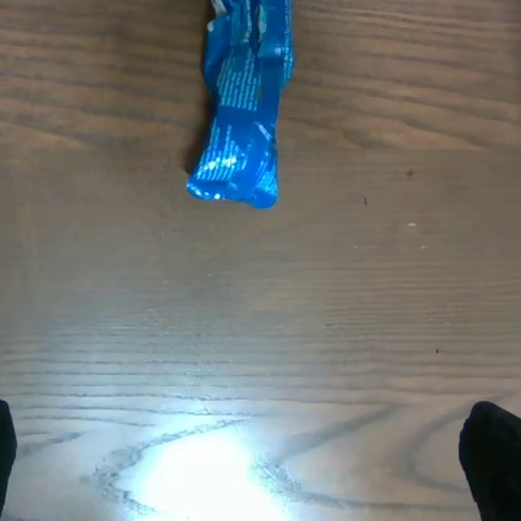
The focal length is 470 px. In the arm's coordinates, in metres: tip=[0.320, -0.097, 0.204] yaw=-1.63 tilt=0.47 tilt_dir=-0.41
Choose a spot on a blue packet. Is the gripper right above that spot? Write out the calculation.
Blue packet: at (249, 42)
Going straight down, the gripper lands at: (178, 307)
Offset right in the picture ~ 0.040 m
Offset up in the picture ~ 0.162 m
Picture right, in the arm's axes = (cos(yaw), sin(yaw)) = (cos(-1.63), sin(-1.63)) = (-0.059, -0.998)
Picture up, in the arm's axes = (-sin(yaw), cos(yaw)) = (0.998, -0.059)
Move = offset right * picture right + offset up * picture up = 0.040 * (-0.059, -0.998) + 0.162 * (0.998, -0.059) = (0.159, -0.049) m
Goal = tip + move = (0.320, -0.097) + (0.159, -0.049) = (0.479, -0.146) m
Distance to move = sqrt(0.159**2 + (-0.049)**2) = 0.166 m
Lined up (within 0.02 m)? 0.166 >= 0.02, so no
